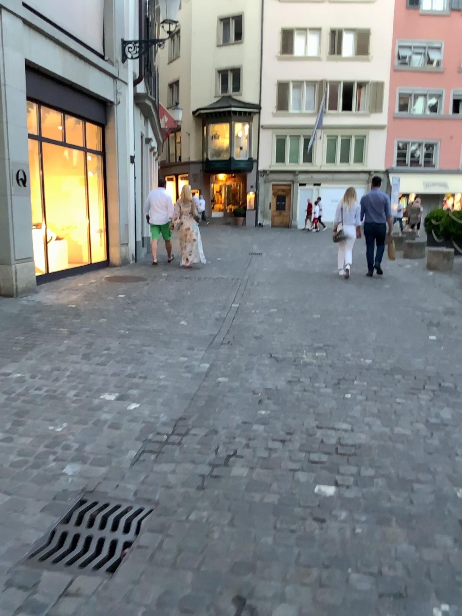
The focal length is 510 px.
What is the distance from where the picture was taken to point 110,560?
1.96 meters

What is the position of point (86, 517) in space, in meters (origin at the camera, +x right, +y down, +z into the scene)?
(-0.63, 0.95, 2.25)

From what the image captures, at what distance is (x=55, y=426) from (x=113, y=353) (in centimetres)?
143

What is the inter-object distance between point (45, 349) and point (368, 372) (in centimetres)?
275

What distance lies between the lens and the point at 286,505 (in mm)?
2277

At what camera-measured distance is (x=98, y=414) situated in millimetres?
3252

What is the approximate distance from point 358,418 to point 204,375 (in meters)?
1.31

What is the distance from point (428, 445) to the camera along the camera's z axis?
111 inches

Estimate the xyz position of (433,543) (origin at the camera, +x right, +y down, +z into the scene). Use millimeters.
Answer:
(797, 952, 2002)

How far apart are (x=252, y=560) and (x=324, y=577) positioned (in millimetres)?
274

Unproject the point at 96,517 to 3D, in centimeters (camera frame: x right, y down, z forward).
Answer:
(-59, 95, 225)

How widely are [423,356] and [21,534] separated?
3490 millimetres

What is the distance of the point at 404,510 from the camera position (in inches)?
87.4

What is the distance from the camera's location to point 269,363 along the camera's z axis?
4277mm

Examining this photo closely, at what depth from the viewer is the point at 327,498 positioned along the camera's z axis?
7.62 feet

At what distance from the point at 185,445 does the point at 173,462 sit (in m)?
0.19

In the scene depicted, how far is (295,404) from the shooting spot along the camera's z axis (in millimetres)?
3416

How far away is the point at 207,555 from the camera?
197 centimetres
